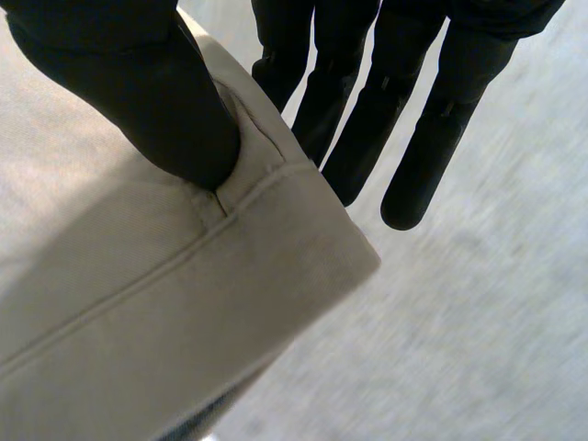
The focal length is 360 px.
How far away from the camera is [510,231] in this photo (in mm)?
606

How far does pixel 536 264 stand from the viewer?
0.588 metres

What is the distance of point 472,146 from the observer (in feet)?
2.114

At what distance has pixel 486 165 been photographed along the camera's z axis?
633 mm

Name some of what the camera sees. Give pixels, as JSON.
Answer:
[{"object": "shorts", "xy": [139, 304]}]

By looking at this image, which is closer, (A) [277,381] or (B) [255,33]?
(A) [277,381]

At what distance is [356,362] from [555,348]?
1.021 ft

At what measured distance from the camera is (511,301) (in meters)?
0.586

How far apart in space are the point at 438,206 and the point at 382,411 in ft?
1.192

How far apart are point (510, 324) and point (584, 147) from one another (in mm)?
324

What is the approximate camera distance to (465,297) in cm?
60.4

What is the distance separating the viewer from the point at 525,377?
0.563 meters

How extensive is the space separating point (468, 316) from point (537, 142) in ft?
1.060

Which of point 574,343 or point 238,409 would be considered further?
point 238,409

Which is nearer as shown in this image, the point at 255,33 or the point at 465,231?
the point at 465,231

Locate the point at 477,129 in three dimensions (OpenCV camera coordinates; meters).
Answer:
(0.336, -0.159, 0.648)

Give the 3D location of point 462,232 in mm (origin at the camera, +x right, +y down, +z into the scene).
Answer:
(297, 27, 623)

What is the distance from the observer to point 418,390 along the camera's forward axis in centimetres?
59.5
